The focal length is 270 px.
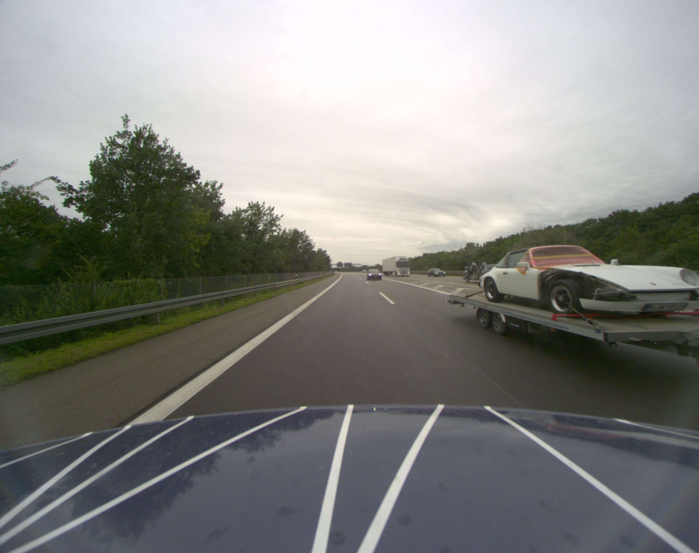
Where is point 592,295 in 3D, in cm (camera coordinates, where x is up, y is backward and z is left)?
(-25, -352, -322)

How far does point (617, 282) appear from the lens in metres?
3.11

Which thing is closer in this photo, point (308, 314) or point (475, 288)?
point (475, 288)

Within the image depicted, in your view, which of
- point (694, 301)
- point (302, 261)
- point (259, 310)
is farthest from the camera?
point (302, 261)

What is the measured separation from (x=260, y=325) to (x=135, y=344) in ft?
10.2

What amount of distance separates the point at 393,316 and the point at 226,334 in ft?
17.6

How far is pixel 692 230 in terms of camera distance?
8.17ft

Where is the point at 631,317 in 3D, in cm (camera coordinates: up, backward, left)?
(-46, -304, -323)

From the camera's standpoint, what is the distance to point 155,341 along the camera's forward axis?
22.7 feet

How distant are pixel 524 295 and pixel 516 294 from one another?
0.62ft

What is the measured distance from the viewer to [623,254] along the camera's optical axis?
3127mm

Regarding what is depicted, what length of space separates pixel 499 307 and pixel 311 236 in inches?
2405

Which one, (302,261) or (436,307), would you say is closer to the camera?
(436,307)

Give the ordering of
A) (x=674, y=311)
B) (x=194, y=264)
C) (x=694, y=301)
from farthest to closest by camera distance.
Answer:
(x=194, y=264) → (x=674, y=311) → (x=694, y=301)

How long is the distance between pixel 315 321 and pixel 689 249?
7801mm

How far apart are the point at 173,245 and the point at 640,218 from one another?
561 inches

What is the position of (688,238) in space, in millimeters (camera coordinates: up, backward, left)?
(360, -2530, -3251)

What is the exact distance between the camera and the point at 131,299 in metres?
9.12

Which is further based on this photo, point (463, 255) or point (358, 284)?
point (463, 255)

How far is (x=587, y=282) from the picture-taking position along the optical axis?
360cm

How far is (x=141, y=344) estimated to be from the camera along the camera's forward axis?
6570 millimetres

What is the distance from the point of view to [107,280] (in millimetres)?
10471

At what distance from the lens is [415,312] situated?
10.1 m
